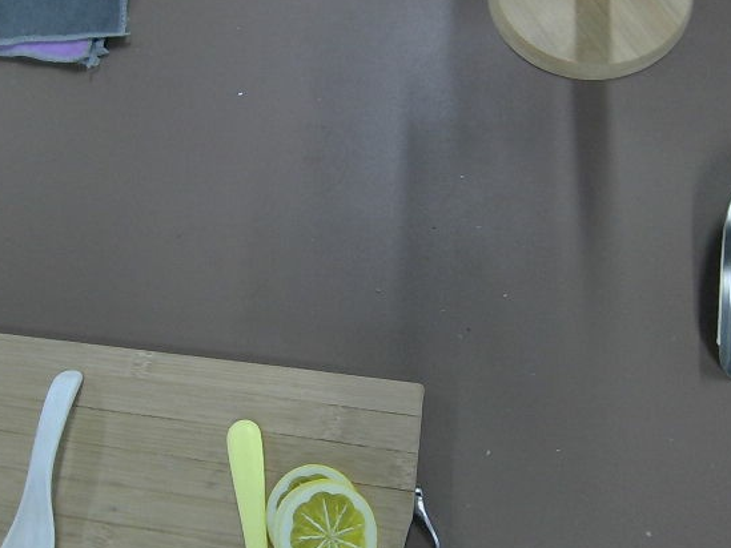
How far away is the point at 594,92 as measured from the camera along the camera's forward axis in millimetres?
459

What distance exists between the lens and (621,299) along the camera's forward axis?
415mm

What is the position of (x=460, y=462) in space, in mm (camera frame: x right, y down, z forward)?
(60, 119, 392)

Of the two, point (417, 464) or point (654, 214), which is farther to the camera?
point (654, 214)

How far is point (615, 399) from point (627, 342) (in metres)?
0.039

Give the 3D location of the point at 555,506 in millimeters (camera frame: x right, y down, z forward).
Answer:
(117, 143, 382)

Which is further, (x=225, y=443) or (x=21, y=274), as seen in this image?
(x=21, y=274)

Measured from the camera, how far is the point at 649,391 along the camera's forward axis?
398 millimetres

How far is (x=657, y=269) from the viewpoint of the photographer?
419 millimetres

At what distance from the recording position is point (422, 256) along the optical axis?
432mm

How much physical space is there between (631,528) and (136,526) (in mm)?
302

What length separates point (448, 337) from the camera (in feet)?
1.359

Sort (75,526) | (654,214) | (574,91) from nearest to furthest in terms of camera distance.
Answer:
(75,526) → (654,214) → (574,91)

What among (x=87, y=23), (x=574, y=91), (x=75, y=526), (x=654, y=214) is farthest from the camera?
(x=87, y=23)

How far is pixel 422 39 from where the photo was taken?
0.480 m

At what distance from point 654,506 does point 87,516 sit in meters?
0.350

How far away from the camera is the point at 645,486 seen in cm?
38.2

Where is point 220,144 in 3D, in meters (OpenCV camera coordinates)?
(-0.110, -0.099, 0.465)

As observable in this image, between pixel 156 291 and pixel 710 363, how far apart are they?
37.4 cm

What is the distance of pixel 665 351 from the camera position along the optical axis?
0.404 metres

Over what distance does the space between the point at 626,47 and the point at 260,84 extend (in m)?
0.273

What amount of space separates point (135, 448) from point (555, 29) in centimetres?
41.7

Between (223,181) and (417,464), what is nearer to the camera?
(417,464)
